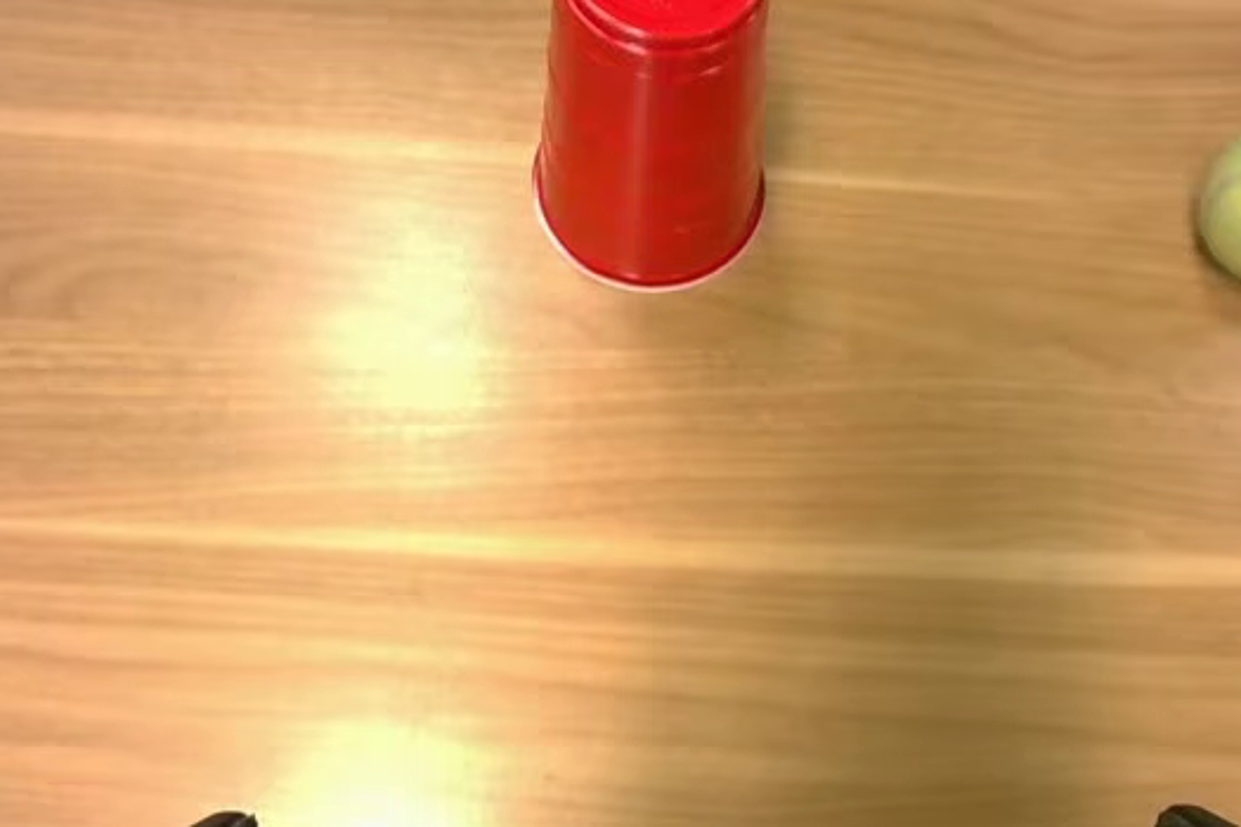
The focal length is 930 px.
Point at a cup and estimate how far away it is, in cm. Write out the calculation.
Location: (651, 157)
Edges: (542, 138), (762, 141)
Size in pixels = sqrt((762 - 542)^2 + (141 - 138)^2) = 220 px
Physical size ≈ 7.8 cm
Distance from the camera = focal length * physical size / size in pixels = 930 * 7.8 / 220 = 33.0 cm
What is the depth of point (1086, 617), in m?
0.353
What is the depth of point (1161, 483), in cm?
36.9
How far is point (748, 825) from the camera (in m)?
0.324
